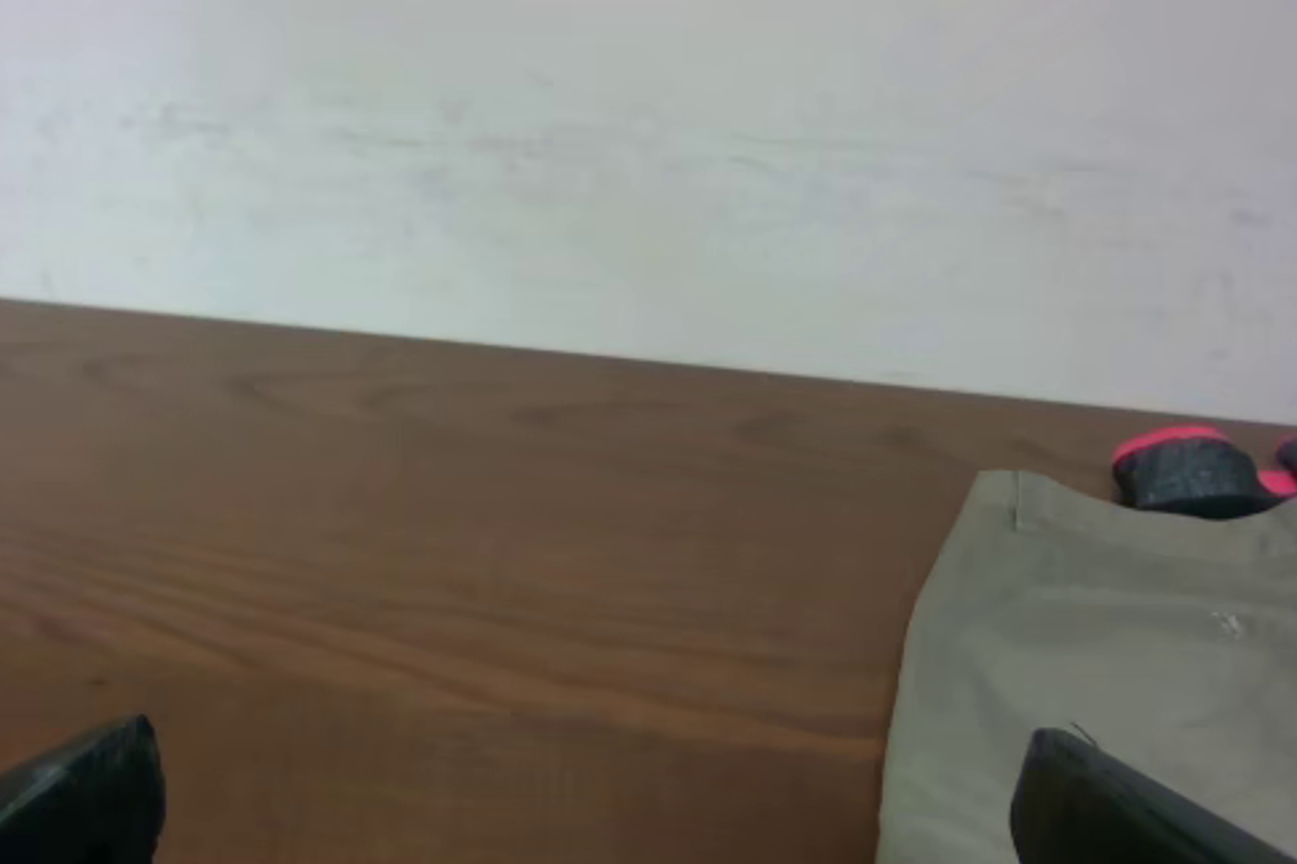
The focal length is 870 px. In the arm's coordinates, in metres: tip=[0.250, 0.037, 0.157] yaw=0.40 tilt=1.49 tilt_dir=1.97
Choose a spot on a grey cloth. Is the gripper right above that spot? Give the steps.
Grey cloth: pixel (1228, 643)
Spot straight below the gripper: below the image
Offset right in the image ~ 0.256 m
Offset up in the image ~ 0.209 m
Image right, in the arm's axes = (cos(yaw), sin(yaw)) = (cos(0.40), sin(0.40)) = (0.921, 0.389)
Image up, in the arm's axes = (-sin(yaw), cos(yaw)) = (-0.389, 0.921)
Move = offset right * image right + offset up * image up = 0.256 * (0.921, 0.389) + 0.209 * (-0.389, 0.921) = (0.154, 0.292) m
New position = tip + move = (0.250, 0.037) + (0.154, 0.292) = (0.404, 0.329) m
Length of the move = sqrt(0.154**2 + 0.292**2) = 0.330 m
Lined up (within 0.02 m)? 0.330 >= 0.02, so no
